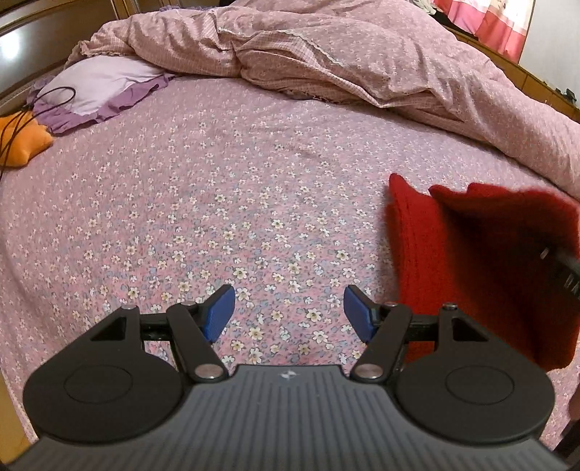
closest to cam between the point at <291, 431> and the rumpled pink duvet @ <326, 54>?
The point at <291, 431> is nearer the lens.
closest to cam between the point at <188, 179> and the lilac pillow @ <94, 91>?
The point at <188, 179> is nearer the lens.
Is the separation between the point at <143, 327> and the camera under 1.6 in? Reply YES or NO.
NO
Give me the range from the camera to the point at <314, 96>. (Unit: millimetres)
Close to 505 mm.
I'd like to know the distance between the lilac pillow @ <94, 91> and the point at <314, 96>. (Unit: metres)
Close to 0.484 m.
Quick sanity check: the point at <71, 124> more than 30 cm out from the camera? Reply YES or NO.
YES
